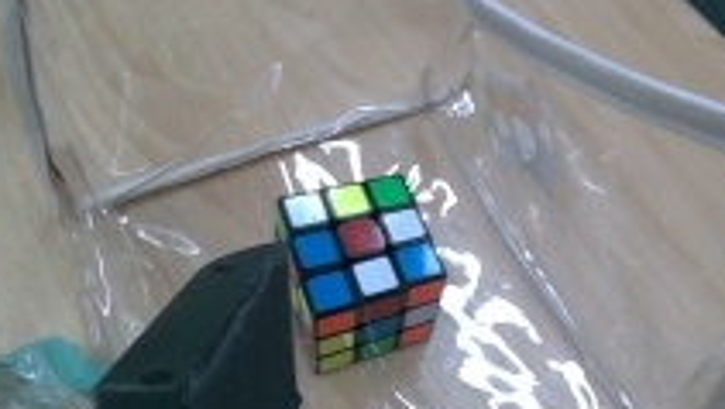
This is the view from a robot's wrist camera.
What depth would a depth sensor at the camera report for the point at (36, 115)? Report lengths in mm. 302
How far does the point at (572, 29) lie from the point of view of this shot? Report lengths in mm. 471
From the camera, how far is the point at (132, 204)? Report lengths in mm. 375
